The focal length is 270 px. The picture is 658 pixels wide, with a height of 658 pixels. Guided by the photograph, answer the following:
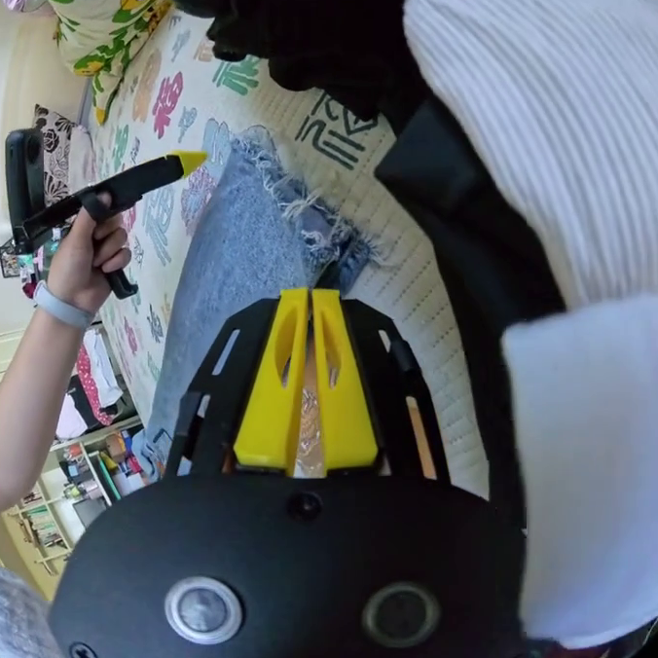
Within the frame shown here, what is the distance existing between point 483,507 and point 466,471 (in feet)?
0.49

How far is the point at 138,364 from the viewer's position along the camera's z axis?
2.039 feet

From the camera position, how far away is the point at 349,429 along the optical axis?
69mm

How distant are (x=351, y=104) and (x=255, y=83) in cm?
13.2

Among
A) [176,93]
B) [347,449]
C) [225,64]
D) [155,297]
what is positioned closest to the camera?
[347,449]

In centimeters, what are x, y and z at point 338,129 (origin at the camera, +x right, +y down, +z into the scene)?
(0.8, -13.4, 15.6)

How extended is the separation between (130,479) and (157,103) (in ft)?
8.63

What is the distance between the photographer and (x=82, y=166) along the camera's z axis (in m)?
0.70

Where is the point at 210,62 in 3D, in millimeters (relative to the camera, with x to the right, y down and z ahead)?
(-137, -310, 206)

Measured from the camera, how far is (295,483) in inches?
2.06

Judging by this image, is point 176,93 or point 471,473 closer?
point 471,473

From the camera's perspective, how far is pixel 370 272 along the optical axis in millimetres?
174

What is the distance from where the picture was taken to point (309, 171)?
17.9 cm

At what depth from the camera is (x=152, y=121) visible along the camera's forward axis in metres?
0.31

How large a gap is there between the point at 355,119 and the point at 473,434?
0.22 m

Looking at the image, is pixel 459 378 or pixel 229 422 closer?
pixel 229 422

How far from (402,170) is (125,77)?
87.6cm

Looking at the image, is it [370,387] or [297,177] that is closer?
[370,387]

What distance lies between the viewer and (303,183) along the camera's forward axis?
0.607 ft

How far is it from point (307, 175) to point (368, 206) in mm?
57

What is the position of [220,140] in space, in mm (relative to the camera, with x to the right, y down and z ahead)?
(-109, -188, 222)

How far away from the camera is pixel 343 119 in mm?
152

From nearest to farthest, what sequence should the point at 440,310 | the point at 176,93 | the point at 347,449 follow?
the point at 347,449 → the point at 440,310 → the point at 176,93
